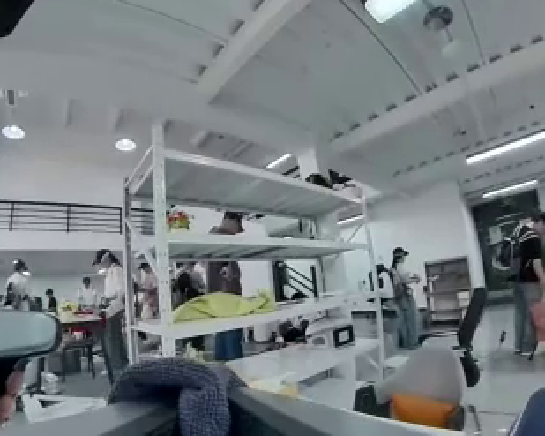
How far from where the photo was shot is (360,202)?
8.271 feet

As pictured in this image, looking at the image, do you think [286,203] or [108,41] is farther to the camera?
[286,203]

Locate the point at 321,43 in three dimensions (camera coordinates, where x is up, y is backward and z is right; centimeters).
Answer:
(139.0, -202.0, 43.4)

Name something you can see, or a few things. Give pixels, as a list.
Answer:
- cloth (189, 424)

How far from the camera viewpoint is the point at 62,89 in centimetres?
143.1

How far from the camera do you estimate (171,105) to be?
2011 mm

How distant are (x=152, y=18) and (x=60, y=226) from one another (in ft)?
21.34

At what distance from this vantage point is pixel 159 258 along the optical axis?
1.05m

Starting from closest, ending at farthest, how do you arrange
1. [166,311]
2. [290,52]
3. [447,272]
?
[166,311]
[290,52]
[447,272]

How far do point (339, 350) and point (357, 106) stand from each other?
97.03 inches

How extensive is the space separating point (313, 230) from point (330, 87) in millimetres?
1456

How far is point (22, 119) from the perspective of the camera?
169.10 inches

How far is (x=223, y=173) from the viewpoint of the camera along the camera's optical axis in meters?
1.55

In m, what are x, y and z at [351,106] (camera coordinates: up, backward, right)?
(1.215, -2.912, 0.886)

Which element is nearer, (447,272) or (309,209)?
(309,209)

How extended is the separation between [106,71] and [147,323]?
1.81 metres

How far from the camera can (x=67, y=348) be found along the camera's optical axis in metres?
2.32

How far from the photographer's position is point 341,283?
2.71 m
